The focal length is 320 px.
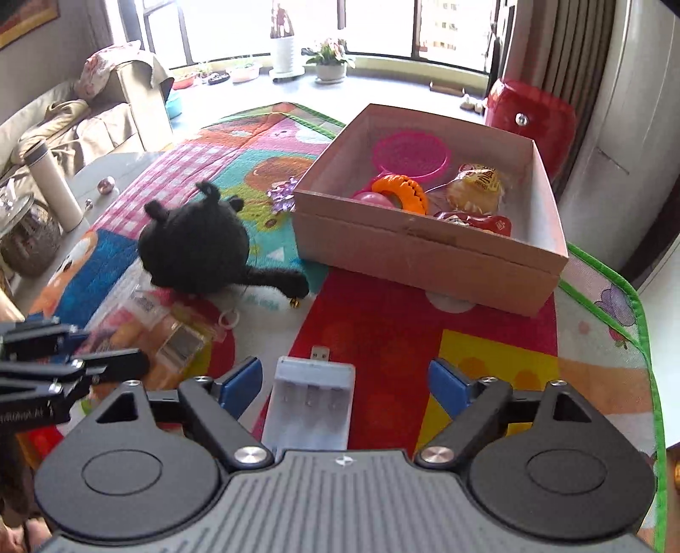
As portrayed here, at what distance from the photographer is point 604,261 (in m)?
0.80

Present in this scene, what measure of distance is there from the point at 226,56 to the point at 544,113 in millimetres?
3493

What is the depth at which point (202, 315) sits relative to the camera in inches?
9.08

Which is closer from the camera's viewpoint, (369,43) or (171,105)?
(171,105)

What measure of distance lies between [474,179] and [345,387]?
224mm

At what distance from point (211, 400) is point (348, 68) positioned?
9.897ft

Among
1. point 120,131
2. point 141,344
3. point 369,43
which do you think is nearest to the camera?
point 141,344

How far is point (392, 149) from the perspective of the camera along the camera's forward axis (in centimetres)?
32.0

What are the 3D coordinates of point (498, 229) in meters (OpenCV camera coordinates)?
(0.134, -0.051, 0.251)

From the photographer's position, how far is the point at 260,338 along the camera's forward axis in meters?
0.22

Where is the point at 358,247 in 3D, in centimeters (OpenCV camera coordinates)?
(1.0, -3.0, 23.0)

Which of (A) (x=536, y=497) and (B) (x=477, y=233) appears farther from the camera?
(B) (x=477, y=233)

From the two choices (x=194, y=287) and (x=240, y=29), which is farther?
(x=240, y=29)

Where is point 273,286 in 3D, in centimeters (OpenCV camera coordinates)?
(-5.3, -0.2, 23.4)

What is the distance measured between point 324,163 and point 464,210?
5.17 inches

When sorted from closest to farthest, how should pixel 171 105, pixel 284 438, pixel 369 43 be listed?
1. pixel 284 438
2. pixel 171 105
3. pixel 369 43

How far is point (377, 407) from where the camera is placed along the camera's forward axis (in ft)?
0.61

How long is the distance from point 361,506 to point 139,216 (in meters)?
0.38

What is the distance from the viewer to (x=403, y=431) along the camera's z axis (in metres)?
0.18

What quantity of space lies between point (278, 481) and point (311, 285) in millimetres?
203

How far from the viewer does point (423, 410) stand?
0.18m

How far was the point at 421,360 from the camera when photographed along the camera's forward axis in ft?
0.68

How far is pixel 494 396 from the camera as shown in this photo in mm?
80
